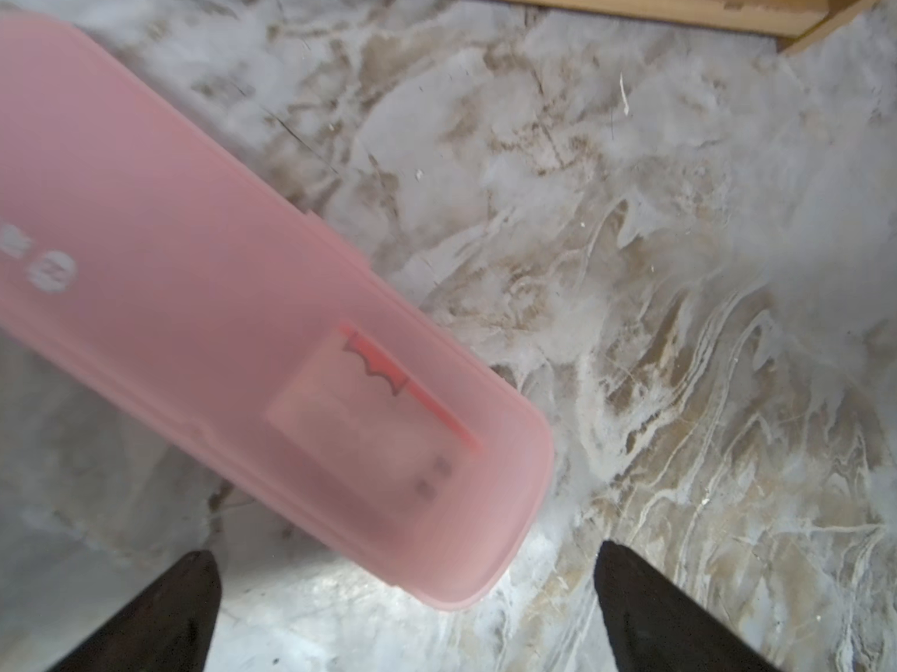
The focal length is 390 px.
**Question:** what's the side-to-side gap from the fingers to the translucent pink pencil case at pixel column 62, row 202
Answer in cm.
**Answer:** Close to 10.5 centimeters to the left.

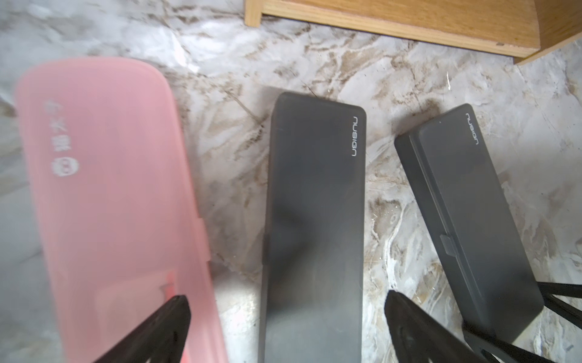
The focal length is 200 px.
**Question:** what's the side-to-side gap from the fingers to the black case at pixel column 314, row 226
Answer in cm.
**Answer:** Close to 1.7 centimeters to the right.

